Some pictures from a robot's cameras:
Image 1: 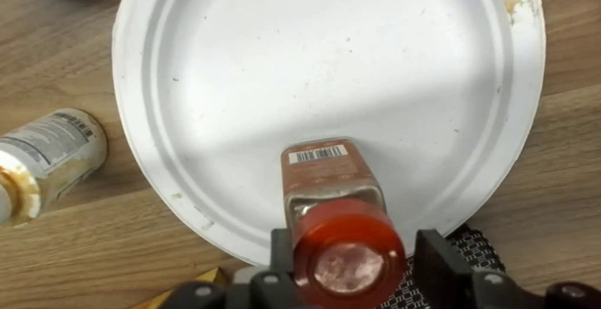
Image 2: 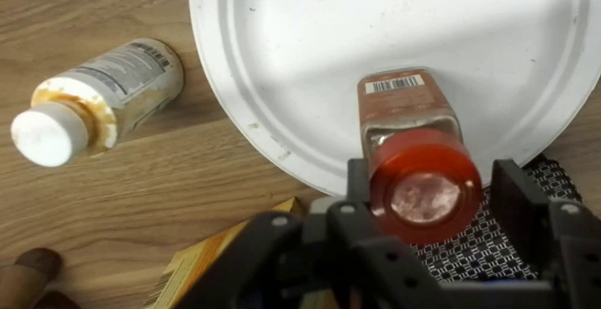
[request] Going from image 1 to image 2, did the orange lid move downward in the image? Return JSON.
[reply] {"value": "no"}
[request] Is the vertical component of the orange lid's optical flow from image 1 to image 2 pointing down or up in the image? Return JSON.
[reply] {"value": "up"}
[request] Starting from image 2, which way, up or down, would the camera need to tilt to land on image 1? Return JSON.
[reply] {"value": "up"}
